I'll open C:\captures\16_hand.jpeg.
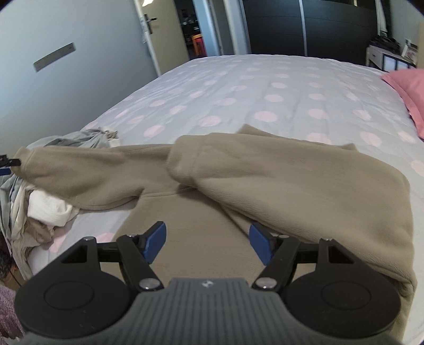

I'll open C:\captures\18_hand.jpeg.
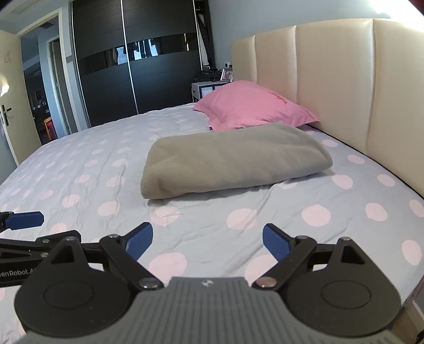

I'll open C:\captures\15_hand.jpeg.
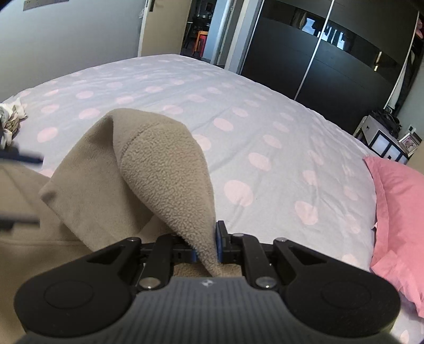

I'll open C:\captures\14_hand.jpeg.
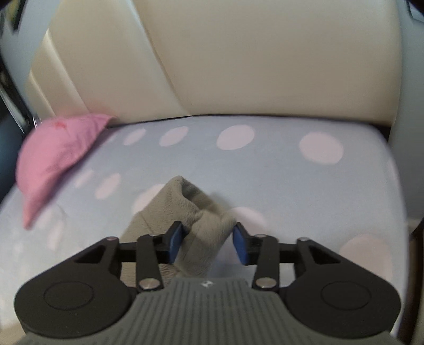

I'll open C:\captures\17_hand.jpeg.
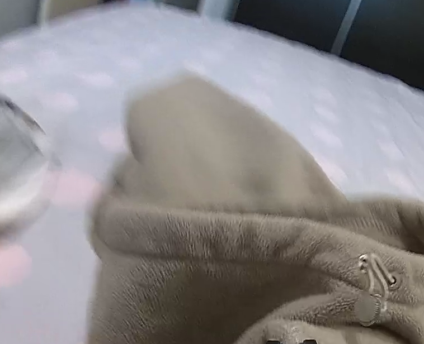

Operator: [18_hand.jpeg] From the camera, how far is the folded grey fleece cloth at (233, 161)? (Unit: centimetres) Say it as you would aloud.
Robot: Forty-nine centimetres.
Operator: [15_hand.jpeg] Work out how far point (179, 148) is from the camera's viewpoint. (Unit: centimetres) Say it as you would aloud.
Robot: Ten centimetres.
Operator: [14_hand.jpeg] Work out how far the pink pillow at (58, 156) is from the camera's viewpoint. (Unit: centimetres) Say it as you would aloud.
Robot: Forty-four centimetres.
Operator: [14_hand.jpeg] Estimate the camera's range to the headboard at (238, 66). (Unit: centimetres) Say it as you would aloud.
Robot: Thirty centimetres.
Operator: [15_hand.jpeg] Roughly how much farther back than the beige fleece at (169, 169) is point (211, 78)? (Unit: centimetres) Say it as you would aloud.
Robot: Eighty-five centimetres.
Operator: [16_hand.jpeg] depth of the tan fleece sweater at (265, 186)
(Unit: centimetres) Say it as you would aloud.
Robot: Twenty-eight centimetres.
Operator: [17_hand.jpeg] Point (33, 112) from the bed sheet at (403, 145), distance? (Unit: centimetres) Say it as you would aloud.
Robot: Eighty centimetres.
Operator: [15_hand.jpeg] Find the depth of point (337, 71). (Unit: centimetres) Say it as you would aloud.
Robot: One hundred forty-one centimetres.
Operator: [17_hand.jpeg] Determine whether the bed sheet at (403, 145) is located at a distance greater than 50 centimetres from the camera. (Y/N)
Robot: Y.
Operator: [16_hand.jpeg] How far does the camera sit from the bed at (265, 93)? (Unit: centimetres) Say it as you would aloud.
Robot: Sixty-eight centimetres.
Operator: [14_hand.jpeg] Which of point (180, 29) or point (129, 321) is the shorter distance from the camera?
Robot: Point (129, 321).
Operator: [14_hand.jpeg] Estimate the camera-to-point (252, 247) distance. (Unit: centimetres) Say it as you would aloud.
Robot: Nine centimetres.
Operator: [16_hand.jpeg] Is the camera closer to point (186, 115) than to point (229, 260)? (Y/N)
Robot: N.
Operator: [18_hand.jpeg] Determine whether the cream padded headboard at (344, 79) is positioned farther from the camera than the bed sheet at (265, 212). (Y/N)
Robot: Y.
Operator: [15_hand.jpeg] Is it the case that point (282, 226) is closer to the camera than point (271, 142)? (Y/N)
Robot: Y.
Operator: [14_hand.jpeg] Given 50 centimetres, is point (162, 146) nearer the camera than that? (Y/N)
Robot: Y.
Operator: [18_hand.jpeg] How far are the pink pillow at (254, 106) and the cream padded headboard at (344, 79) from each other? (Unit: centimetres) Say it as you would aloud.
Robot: Forty-two centimetres.
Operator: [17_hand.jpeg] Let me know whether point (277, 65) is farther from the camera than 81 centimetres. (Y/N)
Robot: Y.
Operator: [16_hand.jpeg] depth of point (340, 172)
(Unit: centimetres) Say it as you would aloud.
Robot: Twenty-five centimetres.
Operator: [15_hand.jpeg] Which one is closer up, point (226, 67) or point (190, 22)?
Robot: Point (226, 67).
